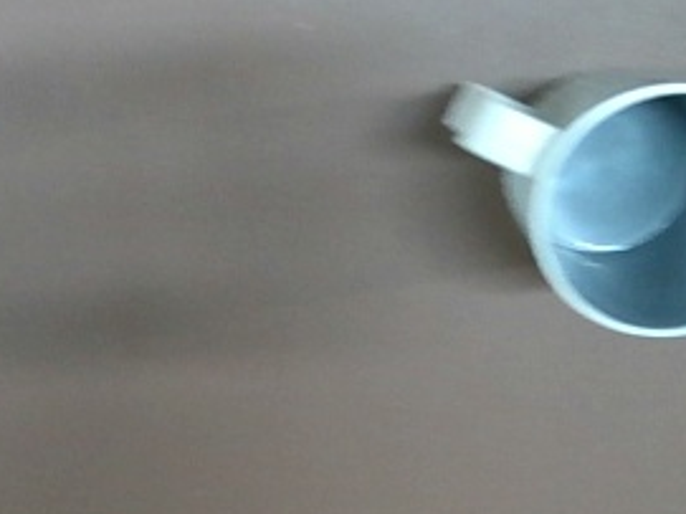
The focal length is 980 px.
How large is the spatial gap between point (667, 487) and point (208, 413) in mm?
205

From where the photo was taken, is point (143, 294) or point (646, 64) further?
point (143, 294)

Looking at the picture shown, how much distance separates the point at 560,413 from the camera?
438 mm

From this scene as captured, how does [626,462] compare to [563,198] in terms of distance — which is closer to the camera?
[563,198]

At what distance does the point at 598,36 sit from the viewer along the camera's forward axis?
0.397 metres

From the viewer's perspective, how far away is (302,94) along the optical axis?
404mm

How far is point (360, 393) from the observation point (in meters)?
0.438

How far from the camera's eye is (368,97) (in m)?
0.404

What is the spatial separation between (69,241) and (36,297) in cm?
3.1

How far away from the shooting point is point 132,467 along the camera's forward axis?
17.74 inches

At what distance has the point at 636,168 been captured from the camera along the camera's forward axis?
0.402 metres

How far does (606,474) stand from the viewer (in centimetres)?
44.5

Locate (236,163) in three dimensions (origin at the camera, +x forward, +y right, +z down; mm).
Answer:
(412, -45, -39)

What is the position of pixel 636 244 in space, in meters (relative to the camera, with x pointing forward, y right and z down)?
(0.409, 0.115, -0.004)

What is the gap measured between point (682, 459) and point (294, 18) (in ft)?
0.823

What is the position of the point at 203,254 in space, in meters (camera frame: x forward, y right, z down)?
(0.423, -0.061, -0.001)

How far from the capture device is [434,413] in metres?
0.440

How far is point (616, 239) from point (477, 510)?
137 millimetres

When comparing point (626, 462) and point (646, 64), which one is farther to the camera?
point (626, 462)

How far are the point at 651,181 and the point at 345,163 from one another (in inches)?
4.71

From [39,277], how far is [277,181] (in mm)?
116
